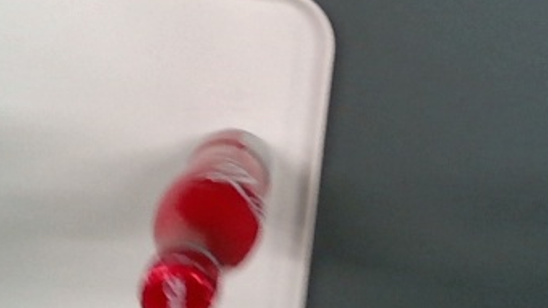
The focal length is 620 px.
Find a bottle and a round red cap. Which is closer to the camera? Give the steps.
Bottle: pixel (208, 221), depth: about 28.1 cm
Round red cap: pixel (179, 284), depth: about 24.2 cm
Compare the depths: 24.2 < 28.1
Closer: round red cap
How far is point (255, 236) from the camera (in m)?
0.298
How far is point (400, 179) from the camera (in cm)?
41.0
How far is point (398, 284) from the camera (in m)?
0.426
